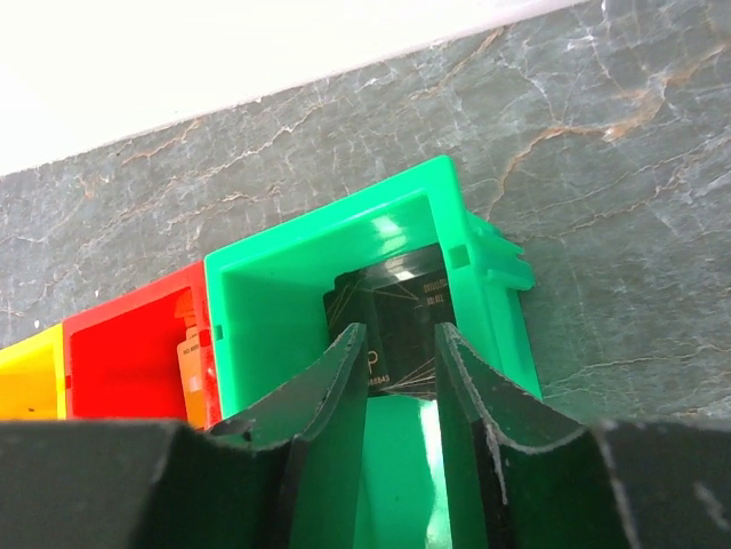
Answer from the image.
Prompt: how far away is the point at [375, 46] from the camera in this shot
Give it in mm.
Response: 273 millimetres

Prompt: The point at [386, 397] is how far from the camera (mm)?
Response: 253 millimetres

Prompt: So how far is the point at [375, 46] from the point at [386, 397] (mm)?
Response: 190 millimetres

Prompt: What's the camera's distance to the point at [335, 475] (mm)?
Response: 81 millimetres

